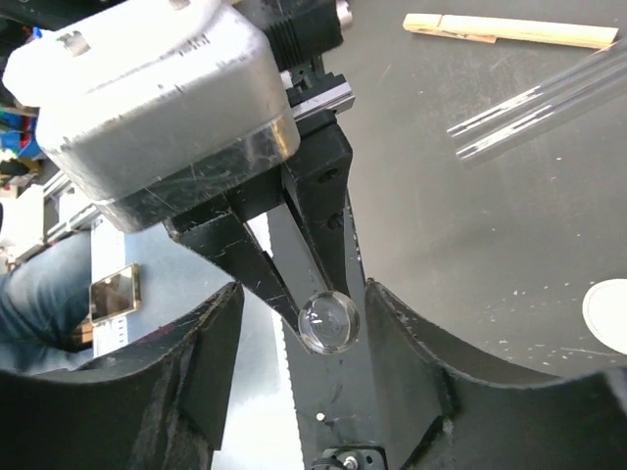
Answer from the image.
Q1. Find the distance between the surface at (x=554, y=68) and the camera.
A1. Looks like 30.8 cm.

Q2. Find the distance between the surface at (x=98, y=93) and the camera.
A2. Looks like 6.1 cm.

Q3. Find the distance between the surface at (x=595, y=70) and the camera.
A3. Looks like 29.2 cm.

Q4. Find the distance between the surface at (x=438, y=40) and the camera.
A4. Looks like 37.2 cm.

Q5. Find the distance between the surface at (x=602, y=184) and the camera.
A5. Looks like 28.2 cm.

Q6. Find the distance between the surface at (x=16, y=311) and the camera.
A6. Looks like 84.7 cm.

